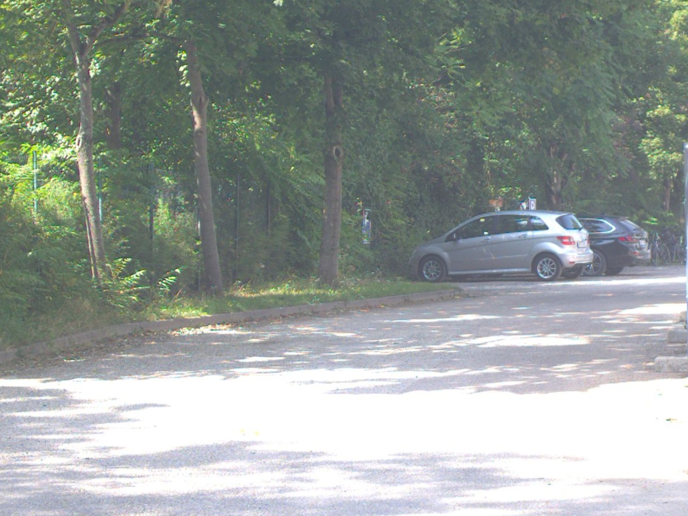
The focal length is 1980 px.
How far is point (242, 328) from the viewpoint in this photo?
2418 centimetres

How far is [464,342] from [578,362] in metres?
2.74

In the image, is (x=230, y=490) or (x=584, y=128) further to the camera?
(x=584, y=128)

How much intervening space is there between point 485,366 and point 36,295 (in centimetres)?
524

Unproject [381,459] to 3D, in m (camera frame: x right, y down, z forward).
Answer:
(0.23, 1.25, 12.40)

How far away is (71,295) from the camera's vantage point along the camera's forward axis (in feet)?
75.1

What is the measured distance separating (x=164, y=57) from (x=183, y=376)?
11934mm

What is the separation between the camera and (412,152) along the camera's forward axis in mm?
44475

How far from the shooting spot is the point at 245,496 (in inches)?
424

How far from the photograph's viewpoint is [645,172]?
62.6 m

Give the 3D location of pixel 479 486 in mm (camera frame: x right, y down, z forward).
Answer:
(759, 1271, 11059)

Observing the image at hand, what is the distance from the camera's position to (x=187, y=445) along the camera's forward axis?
13200 millimetres

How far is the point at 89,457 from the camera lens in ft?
41.3

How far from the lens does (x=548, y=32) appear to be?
33.5 metres

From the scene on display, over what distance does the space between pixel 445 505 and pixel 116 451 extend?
322 centimetres

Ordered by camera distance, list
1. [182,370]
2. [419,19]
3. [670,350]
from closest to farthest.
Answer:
[182,370], [670,350], [419,19]

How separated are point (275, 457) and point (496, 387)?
4571 millimetres

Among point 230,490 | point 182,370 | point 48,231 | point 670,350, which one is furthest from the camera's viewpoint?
point 48,231

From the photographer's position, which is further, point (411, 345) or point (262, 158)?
point (262, 158)

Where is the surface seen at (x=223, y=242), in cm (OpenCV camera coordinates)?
(-173, -23, 2823)

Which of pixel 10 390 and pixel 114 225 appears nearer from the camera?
pixel 10 390

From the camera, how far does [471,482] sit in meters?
11.3

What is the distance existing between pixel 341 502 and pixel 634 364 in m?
8.58
